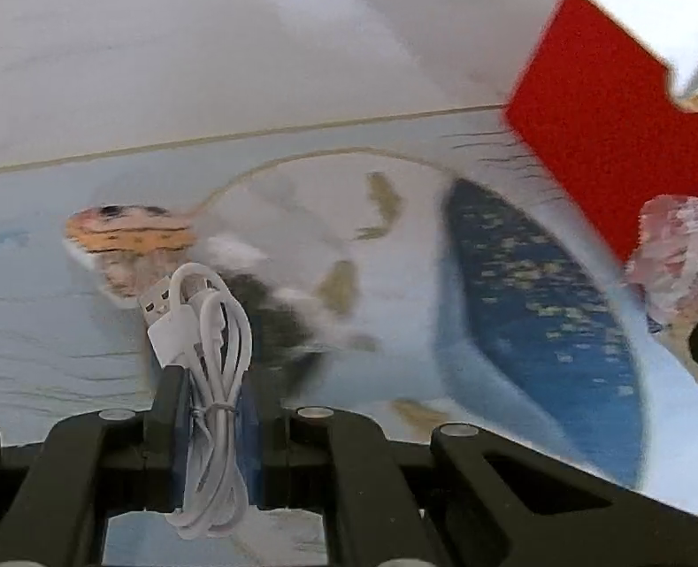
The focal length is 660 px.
For the point at <167, 149> and the point at <308, 395>, how much farther from the camera is the first?
=> 5.6 centimeters
For the point at <504, 144> and the point at <669, 457>, how much farther from the camera is the first?
=> 11.0 centimeters
For the point at <273, 136> and the point at <157, 544>, how much farther from the camera is the first?
=> 14.1 centimeters
